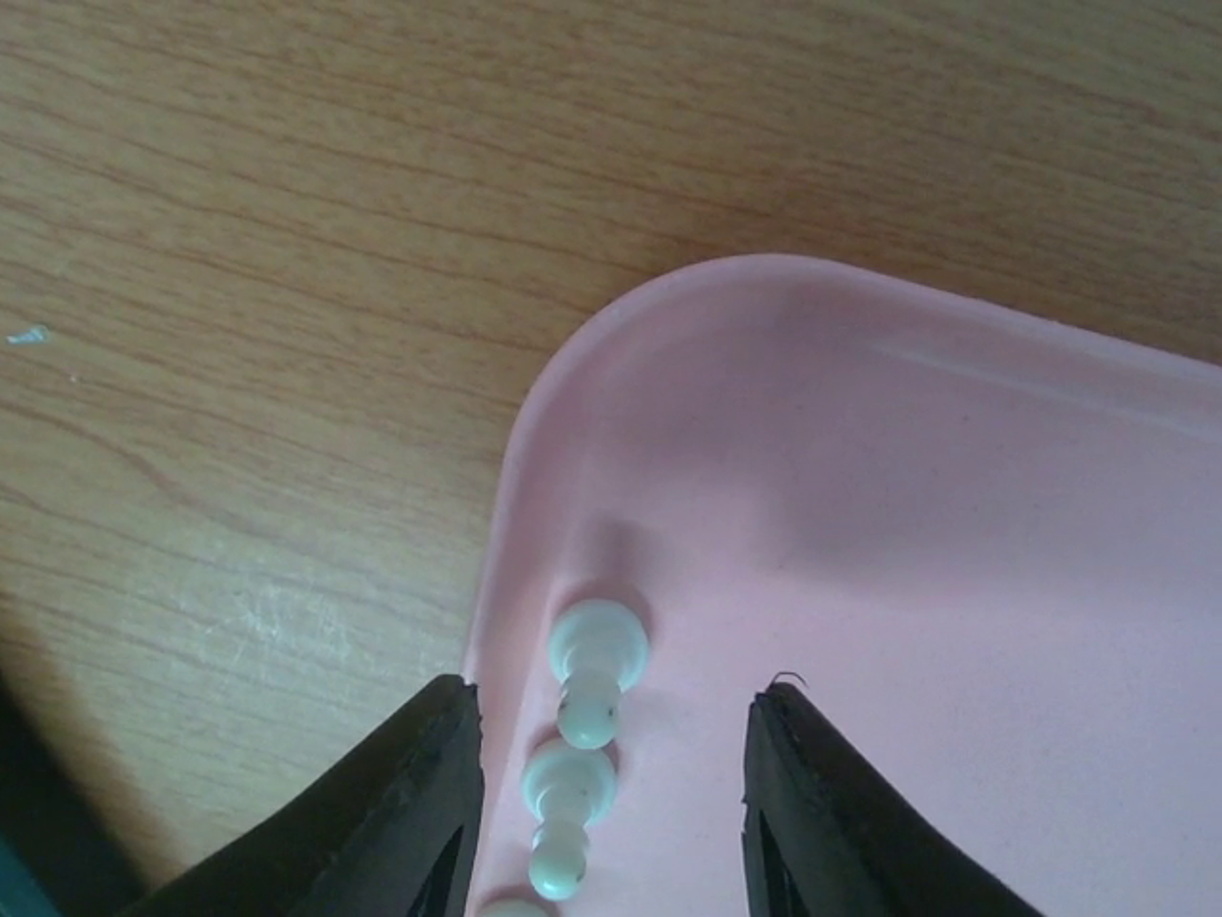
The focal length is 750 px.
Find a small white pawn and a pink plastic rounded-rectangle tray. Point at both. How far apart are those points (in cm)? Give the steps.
Small white pawn: at (600, 644), depth ≈ 11.1 cm
Pink plastic rounded-rectangle tray: at (923, 501), depth ≈ 11.0 cm
Offset across the image ≈ 5.2 cm
Depth offset = 11.1 - 11.0 = 0.1 cm
Straight-line distance = √(offset across the image² + depth offset²) = √(5.2² + 0.1²) = 5.2 cm
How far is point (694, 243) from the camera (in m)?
0.104
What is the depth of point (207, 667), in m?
0.128
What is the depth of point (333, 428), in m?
0.115
